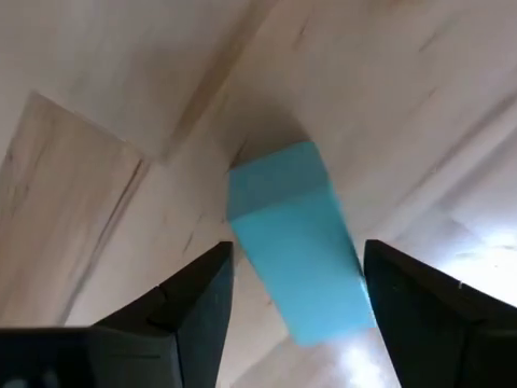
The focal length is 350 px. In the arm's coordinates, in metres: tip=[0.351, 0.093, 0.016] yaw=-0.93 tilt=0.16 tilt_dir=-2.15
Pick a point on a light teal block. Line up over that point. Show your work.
Light teal block: at (294, 257)
Spot straight below the gripper: (304, 254)
Error right in the picture ≈ -0.003 m
Error up in the picture ≈ 0.004 m
Picture right, in the arm's axes = (cos(yaw), sin(yaw)) = (cos(-0.93), sin(-0.93)) = (0.598, -0.802)
Picture up, in the arm's axes = (-sin(yaw), cos(yaw)) = (0.802, 0.598)
Move = error right · picture right + error up · picture up = -0.003 · (0.598, -0.802) + 0.004 · (0.802, 0.598) = (0.001, 0.005) m
Goal = tip + move = (0.351, 0.093) + (0.001, 0.005) = (0.352, 0.098) m
Distance to move = √(0.001² + 0.005²) = 0.005 m
Already lined up (within 0.02 m)? 0.005 < 0.02, so yes
